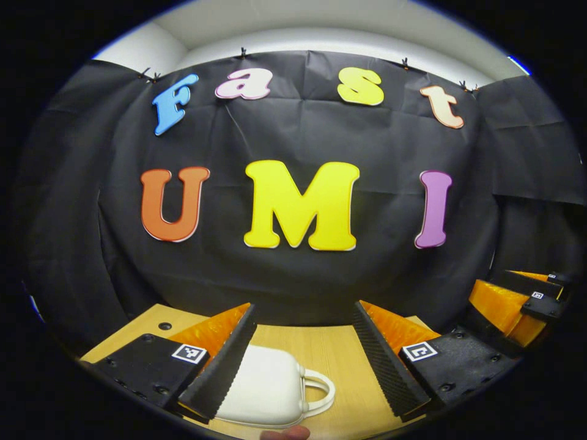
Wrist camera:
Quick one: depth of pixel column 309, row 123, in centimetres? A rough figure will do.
Pixel column 309, row 123 sits about 53 centimetres away.
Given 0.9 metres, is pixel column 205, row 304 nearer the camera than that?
Yes.
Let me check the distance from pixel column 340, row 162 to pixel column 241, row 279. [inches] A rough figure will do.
20 inches or so.
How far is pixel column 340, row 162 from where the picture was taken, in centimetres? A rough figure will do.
53 centimetres, roughly.
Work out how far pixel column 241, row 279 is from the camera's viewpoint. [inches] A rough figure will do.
Approximately 22 inches.
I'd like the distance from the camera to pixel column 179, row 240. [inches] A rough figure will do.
Maybe 22 inches.
